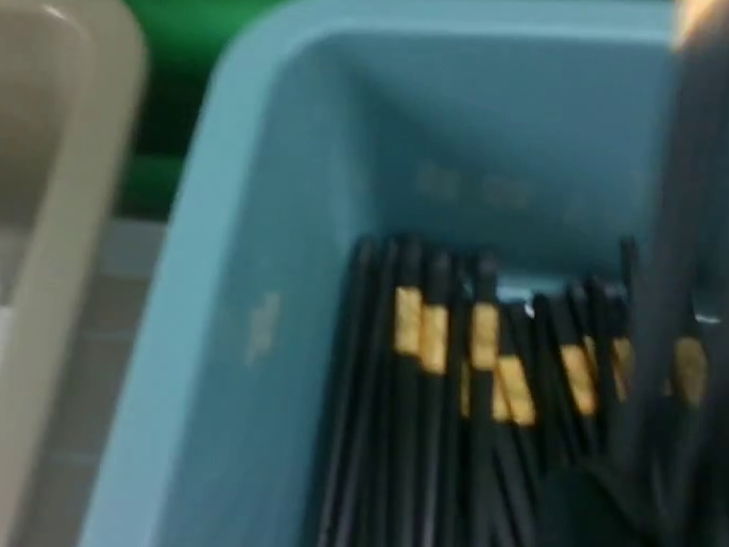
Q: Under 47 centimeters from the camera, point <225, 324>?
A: yep
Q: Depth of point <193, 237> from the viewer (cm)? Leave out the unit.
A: 20.9
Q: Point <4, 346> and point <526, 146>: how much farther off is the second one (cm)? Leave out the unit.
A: 5.9
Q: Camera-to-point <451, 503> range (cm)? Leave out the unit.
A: 25.0
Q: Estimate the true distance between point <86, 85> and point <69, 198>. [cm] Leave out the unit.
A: 3.2
